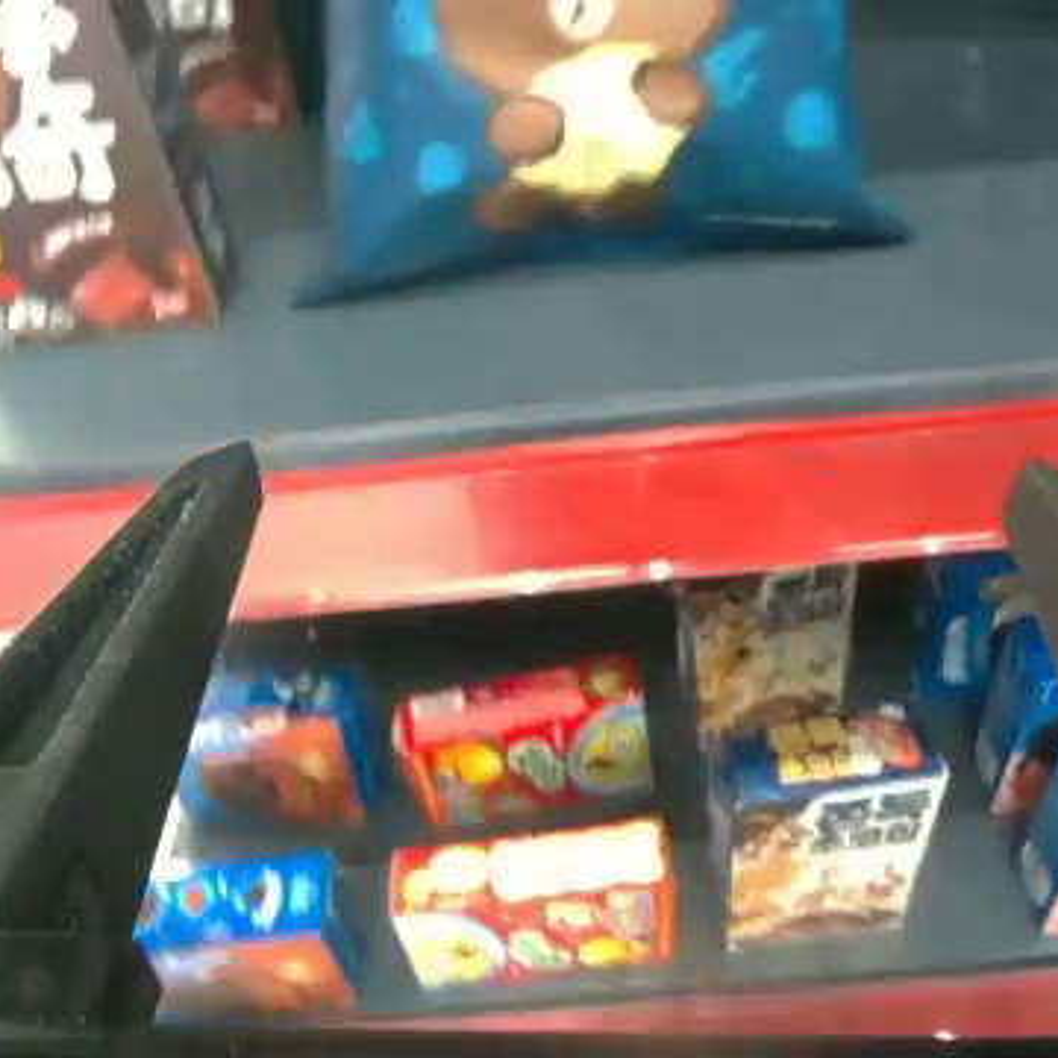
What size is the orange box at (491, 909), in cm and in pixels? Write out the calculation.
Physical size ≈ 15.3 cm
Opposite edges: (394, 922), (671, 887)
Apparent size = √((671 - 394)² + (922 - 887)²) = 279 px
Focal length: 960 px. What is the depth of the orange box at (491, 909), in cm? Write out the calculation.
Distance = focal length × physical size / apparent size = 960 × 15.3 / 279 = 52.6 cm
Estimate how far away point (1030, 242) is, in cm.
31.9
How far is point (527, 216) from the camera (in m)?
0.296
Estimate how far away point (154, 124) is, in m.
0.280
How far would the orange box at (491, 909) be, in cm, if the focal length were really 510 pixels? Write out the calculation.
Distance = focal length × physical size / apparent size = 510 × 15.3 / 279 = 28.0 cm
